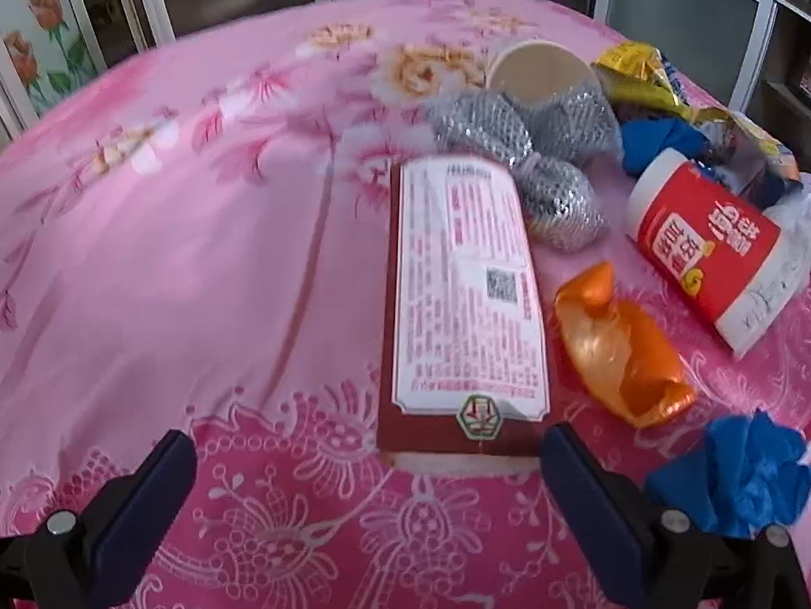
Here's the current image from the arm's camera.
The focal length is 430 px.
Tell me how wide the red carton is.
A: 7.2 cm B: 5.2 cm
B
